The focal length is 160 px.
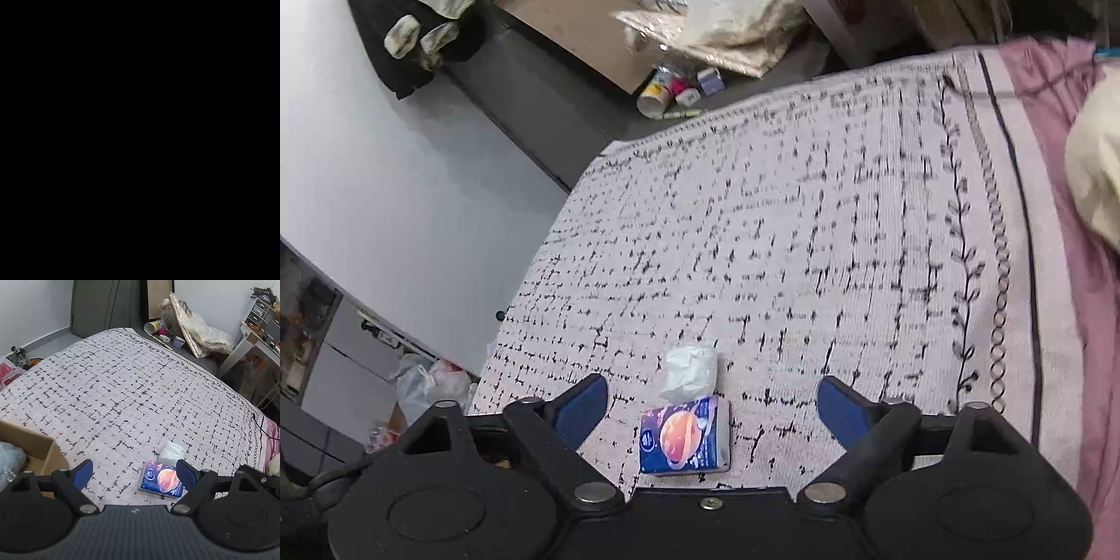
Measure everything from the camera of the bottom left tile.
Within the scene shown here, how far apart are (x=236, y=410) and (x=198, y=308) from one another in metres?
0.720

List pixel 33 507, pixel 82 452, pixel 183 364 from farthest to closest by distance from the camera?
pixel 183 364, pixel 82 452, pixel 33 507

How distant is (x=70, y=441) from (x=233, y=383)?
860 millimetres

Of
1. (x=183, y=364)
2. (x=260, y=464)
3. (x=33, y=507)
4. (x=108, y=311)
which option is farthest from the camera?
(x=108, y=311)

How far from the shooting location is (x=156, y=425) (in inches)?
13.16

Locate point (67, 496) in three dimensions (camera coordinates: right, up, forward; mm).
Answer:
(-35, -37, 66)

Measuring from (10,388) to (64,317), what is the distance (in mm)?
1322

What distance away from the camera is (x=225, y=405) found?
43.2 cm

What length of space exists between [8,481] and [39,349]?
1384 mm

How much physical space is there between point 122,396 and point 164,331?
1.770 feet

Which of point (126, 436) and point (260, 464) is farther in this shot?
point (260, 464)

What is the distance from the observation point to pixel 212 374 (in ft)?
2.043

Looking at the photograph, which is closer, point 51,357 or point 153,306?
point 51,357

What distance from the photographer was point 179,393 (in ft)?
1.386

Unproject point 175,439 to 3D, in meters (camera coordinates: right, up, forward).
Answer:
(0.073, -0.038, 0.324)

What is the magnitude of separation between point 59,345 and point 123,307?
65.7 cm

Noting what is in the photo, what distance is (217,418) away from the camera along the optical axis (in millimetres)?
397

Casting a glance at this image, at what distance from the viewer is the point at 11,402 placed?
0.283m

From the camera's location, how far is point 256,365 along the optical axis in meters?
0.660

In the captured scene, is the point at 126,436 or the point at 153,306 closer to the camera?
the point at 126,436

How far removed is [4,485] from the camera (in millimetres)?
149

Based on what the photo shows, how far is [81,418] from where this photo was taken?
30.5 centimetres

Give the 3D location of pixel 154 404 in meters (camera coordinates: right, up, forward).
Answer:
(0.034, 0.035, 0.372)
